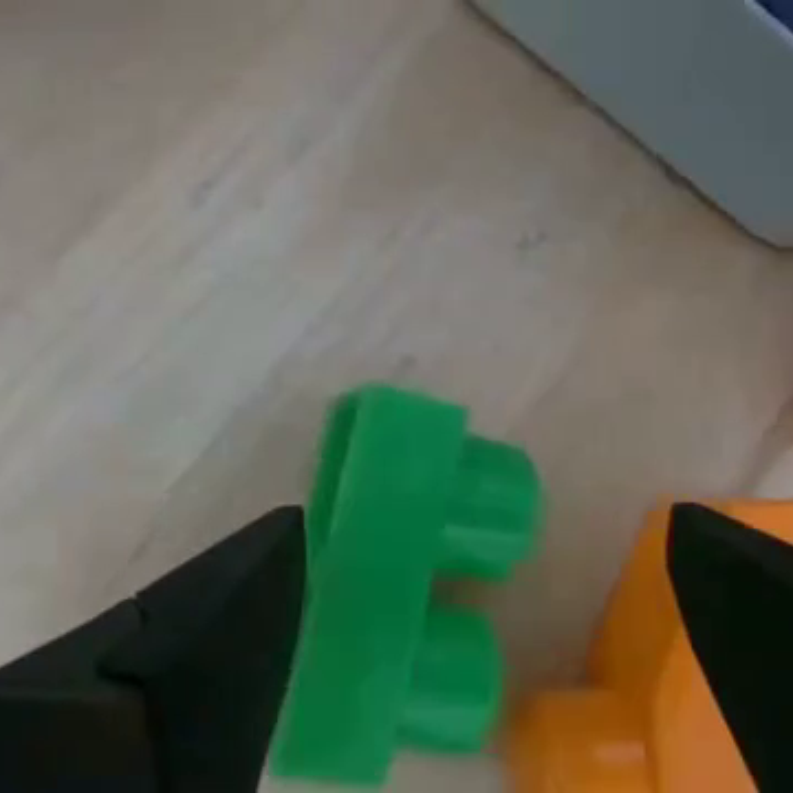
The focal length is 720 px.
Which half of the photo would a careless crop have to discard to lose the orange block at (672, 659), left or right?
Right
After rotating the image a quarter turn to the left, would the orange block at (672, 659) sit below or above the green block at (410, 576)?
Above
